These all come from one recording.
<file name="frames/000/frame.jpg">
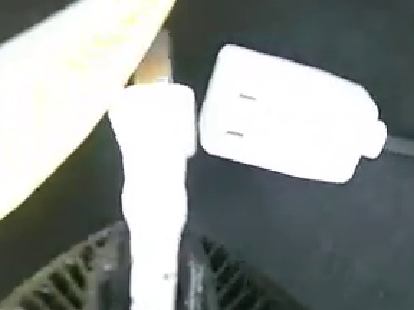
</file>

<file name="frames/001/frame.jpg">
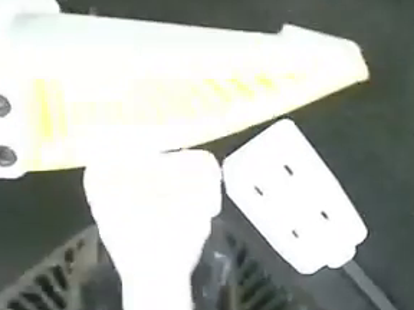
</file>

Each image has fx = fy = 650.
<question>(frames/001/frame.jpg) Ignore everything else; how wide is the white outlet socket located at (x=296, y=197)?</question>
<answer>around 1.2 inches</answer>
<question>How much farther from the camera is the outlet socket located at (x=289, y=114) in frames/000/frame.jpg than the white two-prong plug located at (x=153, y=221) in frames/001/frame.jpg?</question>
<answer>2.9 inches</answer>
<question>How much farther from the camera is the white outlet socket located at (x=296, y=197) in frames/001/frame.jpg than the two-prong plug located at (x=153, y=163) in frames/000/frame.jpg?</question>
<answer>3.6 inches</answer>
